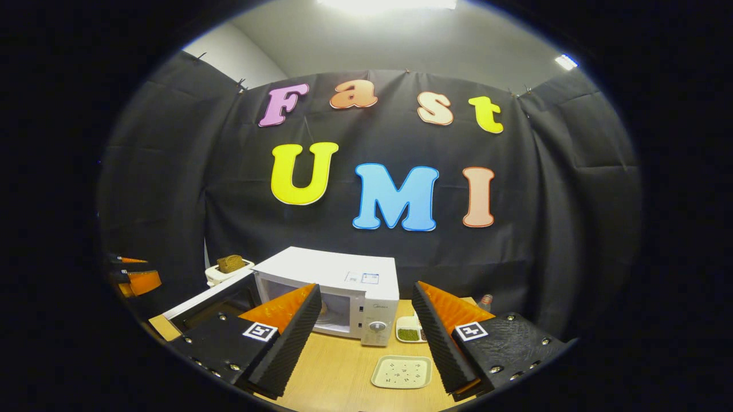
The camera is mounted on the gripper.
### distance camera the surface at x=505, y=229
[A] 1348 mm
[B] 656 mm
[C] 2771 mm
B

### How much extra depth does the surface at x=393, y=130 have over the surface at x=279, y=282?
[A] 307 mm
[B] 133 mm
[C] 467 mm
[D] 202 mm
A

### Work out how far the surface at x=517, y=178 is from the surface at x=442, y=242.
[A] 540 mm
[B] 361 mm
A

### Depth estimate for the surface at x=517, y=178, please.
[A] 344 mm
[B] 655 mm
B

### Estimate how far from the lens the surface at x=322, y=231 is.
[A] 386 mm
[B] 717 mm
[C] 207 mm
B

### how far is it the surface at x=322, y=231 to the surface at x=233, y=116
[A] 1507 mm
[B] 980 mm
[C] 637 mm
B

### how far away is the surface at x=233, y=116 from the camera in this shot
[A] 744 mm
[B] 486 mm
A

